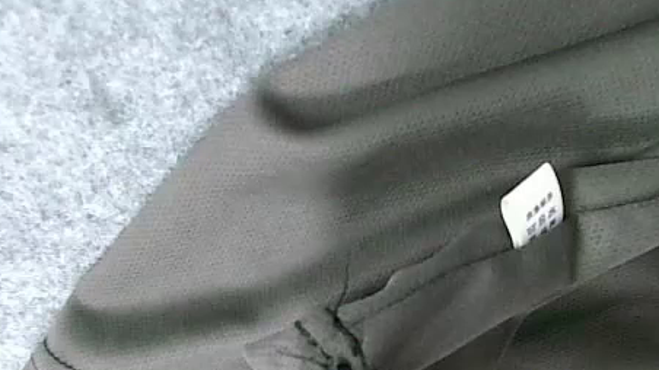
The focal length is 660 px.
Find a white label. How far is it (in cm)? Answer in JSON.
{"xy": [532, 206], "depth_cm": 16.7}
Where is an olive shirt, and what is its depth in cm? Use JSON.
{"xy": [515, 69], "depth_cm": 15.4}
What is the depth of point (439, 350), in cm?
17.5
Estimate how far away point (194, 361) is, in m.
0.192
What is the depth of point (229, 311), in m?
0.186
